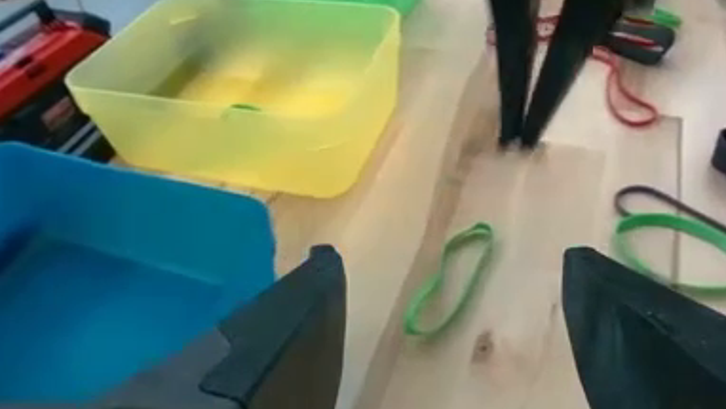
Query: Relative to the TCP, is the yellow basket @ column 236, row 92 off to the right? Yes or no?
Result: no
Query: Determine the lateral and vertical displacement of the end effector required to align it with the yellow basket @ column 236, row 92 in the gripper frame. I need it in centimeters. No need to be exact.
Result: left: 13, down: 5
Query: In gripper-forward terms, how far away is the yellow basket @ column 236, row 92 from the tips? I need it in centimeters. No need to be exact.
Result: 36
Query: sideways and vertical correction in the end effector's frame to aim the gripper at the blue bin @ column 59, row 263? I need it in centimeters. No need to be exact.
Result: left: 20, down: 11
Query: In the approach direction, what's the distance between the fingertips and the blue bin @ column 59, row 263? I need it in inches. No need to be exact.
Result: 8
